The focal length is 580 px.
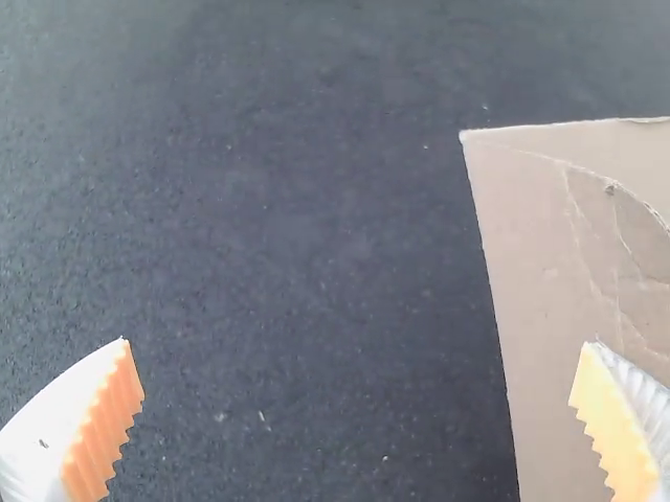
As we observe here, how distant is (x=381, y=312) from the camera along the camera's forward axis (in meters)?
0.29

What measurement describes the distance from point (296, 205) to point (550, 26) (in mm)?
286

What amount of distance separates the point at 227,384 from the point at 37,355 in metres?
0.11

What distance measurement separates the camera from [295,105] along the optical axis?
0.36 meters

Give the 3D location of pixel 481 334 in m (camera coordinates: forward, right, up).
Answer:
(0.294, 0.062, -0.038)

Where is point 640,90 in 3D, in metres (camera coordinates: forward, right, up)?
(0.411, 0.234, 0.143)

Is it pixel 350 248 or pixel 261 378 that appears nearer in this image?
pixel 261 378

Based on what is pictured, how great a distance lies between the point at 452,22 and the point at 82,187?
302 millimetres

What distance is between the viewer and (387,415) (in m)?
0.27

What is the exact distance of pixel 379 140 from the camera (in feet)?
1.15

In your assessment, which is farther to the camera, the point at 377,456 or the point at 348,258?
the point at 348,258

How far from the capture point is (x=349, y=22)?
40.5 centimetres

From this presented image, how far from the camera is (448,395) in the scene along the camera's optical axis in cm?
27.7

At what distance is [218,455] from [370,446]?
0.237ft

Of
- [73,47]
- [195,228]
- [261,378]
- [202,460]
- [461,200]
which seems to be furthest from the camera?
[73,47]

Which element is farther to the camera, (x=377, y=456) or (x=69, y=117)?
(x=69, y=117)

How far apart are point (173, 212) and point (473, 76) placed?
22.7 centimetres

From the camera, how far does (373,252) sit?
0.31 meters

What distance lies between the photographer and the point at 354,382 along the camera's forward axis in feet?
0.90

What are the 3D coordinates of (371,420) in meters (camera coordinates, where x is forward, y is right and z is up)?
(0.267, 0.005, -0.076)

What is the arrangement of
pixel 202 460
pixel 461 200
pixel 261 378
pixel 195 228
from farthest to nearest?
pixel 461 200 → pixel 195 228 → pixel 261 378 → pixel 202 460

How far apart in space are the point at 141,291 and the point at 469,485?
0.637 ft

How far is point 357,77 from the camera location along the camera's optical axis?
0.38 metres
